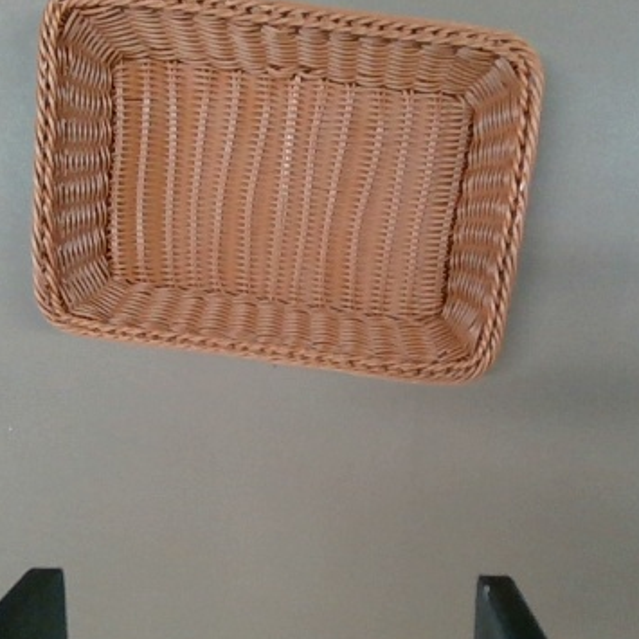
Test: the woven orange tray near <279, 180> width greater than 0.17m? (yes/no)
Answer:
yes
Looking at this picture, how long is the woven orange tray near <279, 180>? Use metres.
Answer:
0.343m
